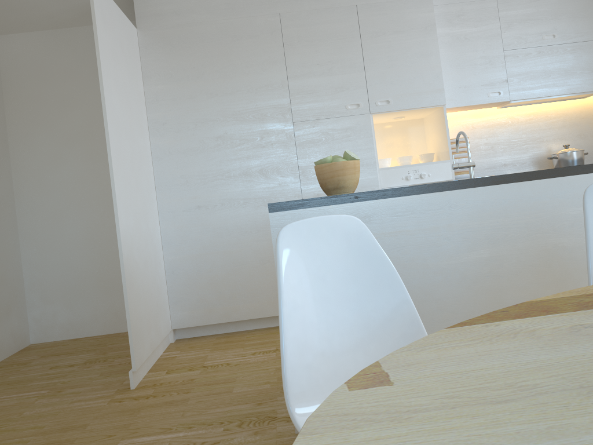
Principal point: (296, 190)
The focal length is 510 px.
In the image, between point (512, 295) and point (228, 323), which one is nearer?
point (512, 295)

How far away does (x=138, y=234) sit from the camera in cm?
328

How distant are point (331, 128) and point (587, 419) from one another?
11.7 feet

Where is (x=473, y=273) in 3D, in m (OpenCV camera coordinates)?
(0.74, 0.35, 2.14)

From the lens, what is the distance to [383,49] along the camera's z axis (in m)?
3.98

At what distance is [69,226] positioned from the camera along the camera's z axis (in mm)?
4463

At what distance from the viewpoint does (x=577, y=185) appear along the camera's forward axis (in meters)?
2.16

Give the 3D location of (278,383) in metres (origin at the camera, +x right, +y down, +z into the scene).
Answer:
(-0.09, 1.02, 2.71)

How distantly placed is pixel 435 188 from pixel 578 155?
2.82 meters

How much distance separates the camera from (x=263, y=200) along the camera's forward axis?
3917mm

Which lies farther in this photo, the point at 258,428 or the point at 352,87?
the point at 352,87

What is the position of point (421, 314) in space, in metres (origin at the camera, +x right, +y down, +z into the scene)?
(0.52, 0.52, 2.13)

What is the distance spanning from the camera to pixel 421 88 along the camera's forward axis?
398 centimetres

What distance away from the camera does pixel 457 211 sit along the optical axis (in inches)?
84.5

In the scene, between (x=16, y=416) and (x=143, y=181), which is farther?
(x=143, y=181)

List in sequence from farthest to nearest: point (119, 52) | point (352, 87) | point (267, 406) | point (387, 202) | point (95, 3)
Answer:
point (352, 87) → point (119, 52) → point (95, 3) → point (267, 406) → point (387, 202)

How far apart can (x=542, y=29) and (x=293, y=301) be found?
4.02m

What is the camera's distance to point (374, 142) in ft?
13.0

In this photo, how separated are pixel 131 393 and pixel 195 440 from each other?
2.75 ft

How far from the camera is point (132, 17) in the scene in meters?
4.44

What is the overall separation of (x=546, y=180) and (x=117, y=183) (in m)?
2.26

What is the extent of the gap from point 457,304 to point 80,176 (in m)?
3.52

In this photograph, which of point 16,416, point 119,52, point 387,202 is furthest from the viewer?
point 119,52
